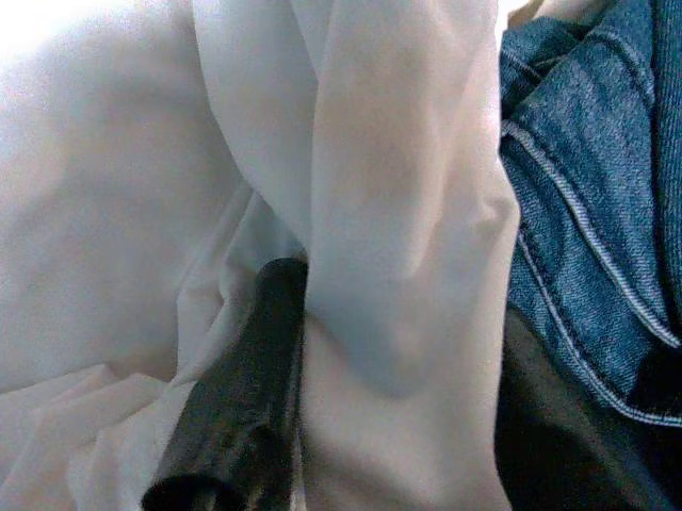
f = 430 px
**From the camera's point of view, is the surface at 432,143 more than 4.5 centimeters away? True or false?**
true

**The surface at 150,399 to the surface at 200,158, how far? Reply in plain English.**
It's about 5.4 centimeters.

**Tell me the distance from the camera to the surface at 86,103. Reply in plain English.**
The surface at 86,103 sits about 9.5 centimeters away.

